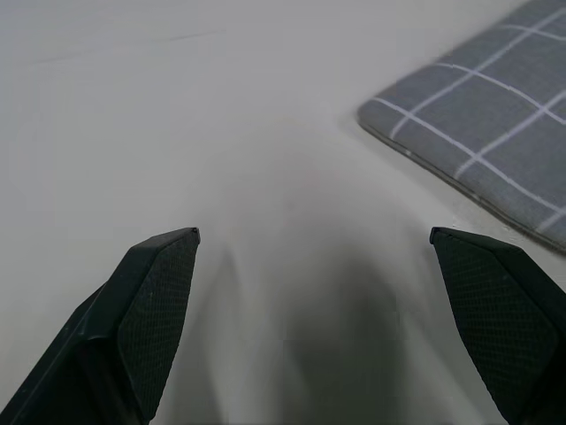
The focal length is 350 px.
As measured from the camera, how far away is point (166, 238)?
0.085 meters

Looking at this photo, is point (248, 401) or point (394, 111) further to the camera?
point (394, 111)

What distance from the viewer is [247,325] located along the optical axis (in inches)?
4.53

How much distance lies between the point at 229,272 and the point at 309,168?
0.057 m

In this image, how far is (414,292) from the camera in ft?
0.375

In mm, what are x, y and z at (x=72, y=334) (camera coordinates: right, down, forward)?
(-35, 20, 57)

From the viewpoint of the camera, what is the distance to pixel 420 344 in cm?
10.5

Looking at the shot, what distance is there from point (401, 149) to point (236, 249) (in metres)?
0.084

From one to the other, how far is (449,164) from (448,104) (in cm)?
4.0

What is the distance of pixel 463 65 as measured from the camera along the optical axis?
18.5cm

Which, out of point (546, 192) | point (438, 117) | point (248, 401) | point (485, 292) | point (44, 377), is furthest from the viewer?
point (438, 117)

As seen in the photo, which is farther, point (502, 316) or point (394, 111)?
point (394, 111)

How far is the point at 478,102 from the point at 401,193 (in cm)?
6.5

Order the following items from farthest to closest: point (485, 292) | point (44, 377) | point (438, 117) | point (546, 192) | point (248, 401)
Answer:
point (438, 117), point (546, 192), point (248, 401), point (485, 292), point (44, 377)

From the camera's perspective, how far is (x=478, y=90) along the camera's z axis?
6.57 inches

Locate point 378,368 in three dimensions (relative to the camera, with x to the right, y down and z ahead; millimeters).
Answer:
(28, 46, 102)

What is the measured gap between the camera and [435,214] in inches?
5.20

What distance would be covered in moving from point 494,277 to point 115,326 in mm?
74

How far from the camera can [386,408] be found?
0.314ft

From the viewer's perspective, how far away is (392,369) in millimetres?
102

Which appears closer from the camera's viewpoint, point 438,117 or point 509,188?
point 509,188

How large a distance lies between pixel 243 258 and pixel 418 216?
0.068 meters

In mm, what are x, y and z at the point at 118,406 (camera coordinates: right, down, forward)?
(-28, 33, 59)
